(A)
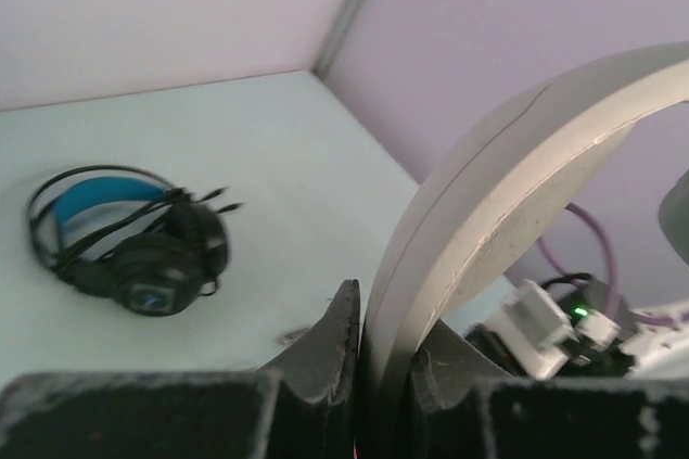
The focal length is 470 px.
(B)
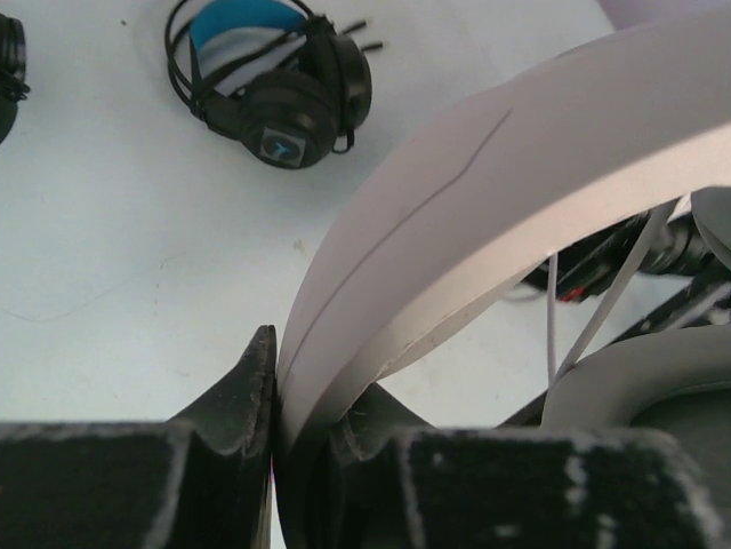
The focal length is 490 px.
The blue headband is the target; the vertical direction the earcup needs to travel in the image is up.
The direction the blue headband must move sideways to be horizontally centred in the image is right.
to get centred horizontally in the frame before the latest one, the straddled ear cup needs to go right.
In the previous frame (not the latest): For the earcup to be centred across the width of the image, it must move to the right.
